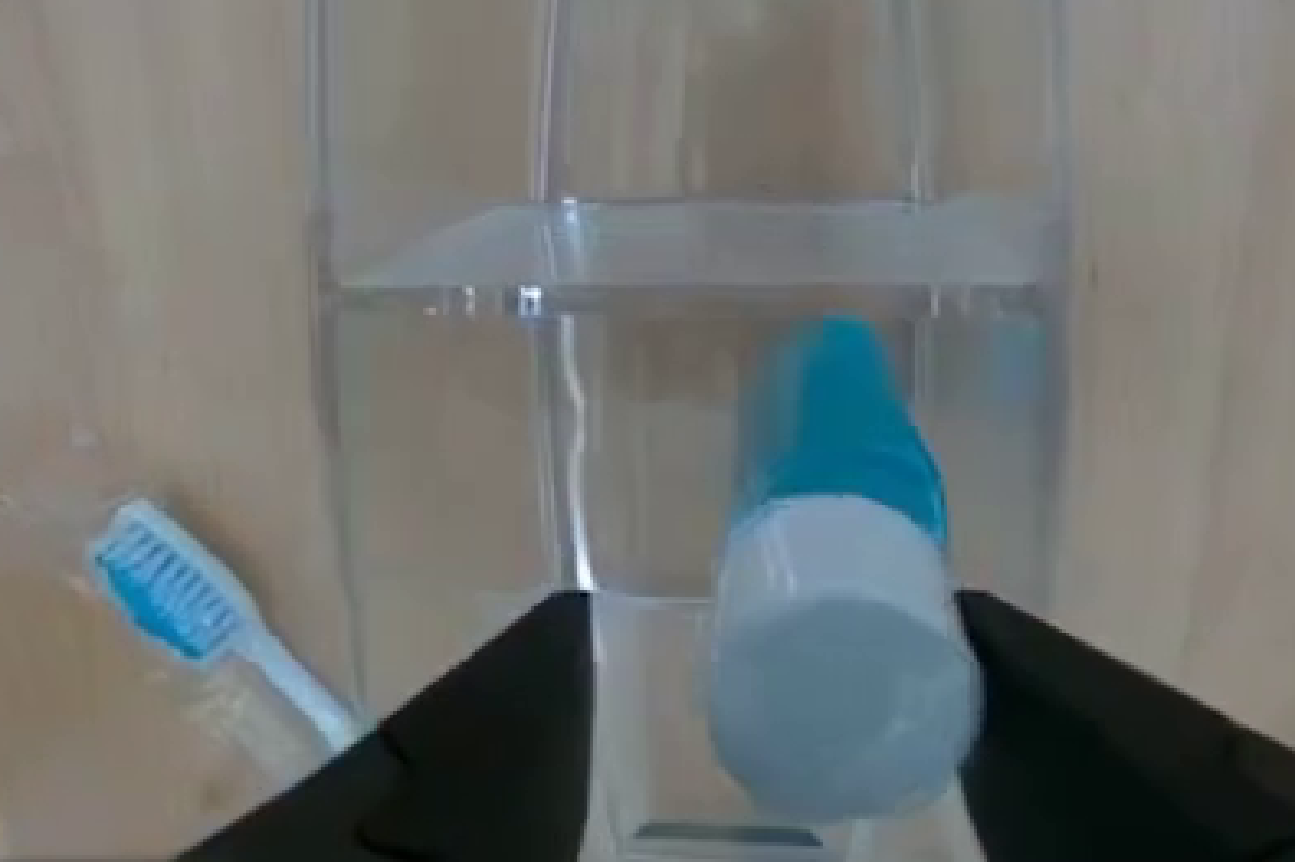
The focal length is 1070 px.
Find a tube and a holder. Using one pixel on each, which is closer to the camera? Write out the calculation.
Tube: pixel (840, 578), depth ≈ 8.6 cm
Holder: pixel (686, 404), depth ≈ 17.9 cm
Depths: 8.6 < 17.9
Closer: tube
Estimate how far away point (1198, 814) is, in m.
0.06
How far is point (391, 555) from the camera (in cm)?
19.4
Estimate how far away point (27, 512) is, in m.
0.20
